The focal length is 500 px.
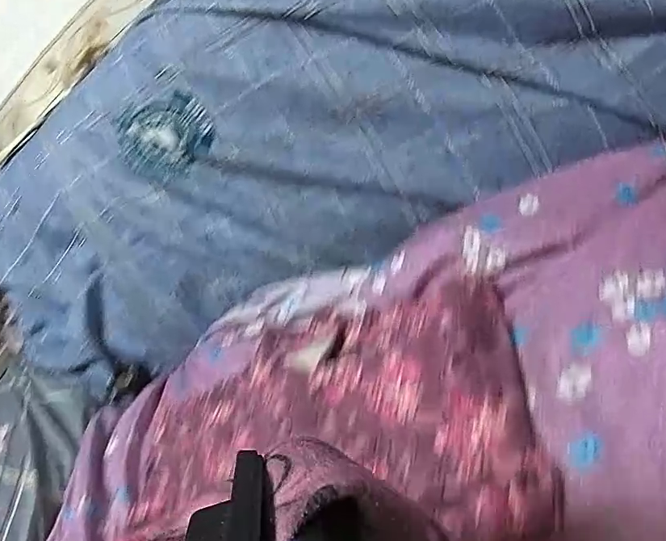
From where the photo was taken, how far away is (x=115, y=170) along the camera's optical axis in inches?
24.62

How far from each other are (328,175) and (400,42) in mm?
164

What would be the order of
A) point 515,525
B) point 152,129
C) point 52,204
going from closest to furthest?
point 515,525 < point 152,129 < point 52,204

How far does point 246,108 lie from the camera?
0.54m

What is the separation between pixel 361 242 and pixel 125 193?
12.98 inches

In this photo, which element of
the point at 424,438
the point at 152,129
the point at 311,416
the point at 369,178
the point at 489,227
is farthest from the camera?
the point at 152,129

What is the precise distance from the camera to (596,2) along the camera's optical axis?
0.36 meters

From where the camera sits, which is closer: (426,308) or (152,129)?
(426,308)

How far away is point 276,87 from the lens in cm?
52.2

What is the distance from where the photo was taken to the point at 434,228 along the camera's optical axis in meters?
0.51

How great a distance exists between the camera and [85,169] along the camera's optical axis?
645 mm

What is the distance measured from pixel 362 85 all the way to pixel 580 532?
0.44 metres

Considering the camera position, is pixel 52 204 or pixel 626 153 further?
pixel 52 204

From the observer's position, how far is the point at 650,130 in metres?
0.40

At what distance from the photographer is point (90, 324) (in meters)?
0.72

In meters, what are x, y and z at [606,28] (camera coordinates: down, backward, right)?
(-0.236, -0.382, 0.266)

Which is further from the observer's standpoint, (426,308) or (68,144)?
(68,144)

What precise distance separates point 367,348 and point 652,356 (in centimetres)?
24.7

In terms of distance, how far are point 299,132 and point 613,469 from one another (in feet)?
1.44

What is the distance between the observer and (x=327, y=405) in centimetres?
40.5

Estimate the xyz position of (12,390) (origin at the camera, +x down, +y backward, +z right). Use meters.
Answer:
(0.202, -0.733, -0.568)

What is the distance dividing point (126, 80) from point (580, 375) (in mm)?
614

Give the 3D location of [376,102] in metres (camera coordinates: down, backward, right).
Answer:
(-0.173, -0.492, 0.048)
